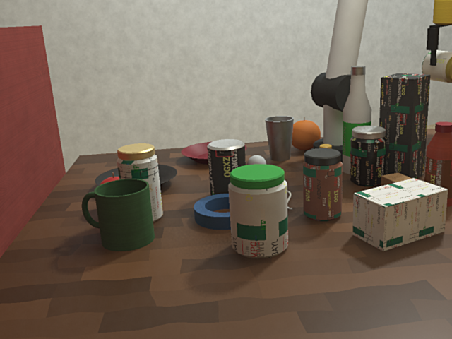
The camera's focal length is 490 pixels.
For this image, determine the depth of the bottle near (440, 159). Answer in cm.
85.5
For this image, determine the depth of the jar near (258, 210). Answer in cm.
70.4
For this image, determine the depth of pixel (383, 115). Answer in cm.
100.7
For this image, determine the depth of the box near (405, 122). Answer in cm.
97.8
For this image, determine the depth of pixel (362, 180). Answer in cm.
99.5
